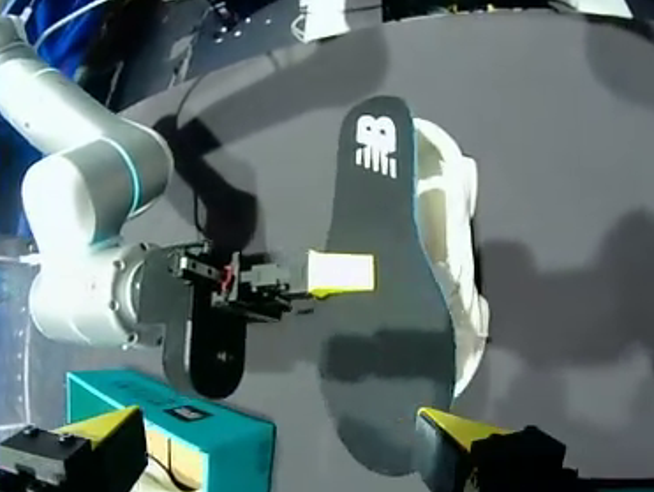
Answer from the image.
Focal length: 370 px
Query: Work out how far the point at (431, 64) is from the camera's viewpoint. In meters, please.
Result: 0.467 m.
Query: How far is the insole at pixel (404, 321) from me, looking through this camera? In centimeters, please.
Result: 20.8 cm.
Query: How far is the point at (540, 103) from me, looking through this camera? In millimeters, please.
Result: 392 mm.
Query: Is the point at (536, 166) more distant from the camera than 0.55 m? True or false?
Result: False.
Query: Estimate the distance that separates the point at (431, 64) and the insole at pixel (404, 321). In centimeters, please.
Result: 40.8 cm.
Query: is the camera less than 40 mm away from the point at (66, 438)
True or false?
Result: False.
